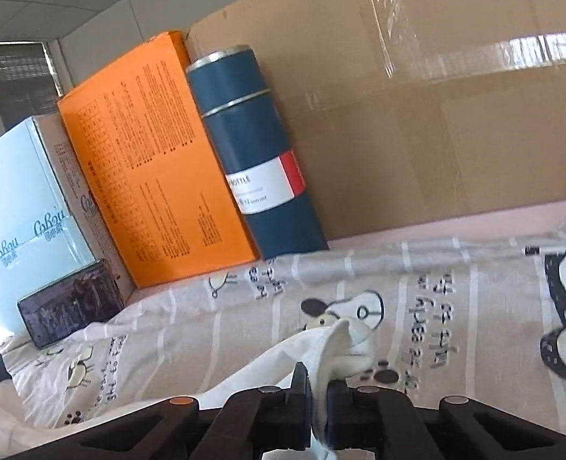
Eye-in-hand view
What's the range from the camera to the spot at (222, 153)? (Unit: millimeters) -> 349mm
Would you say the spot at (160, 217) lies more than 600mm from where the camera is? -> no
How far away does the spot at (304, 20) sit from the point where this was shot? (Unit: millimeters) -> 349mm
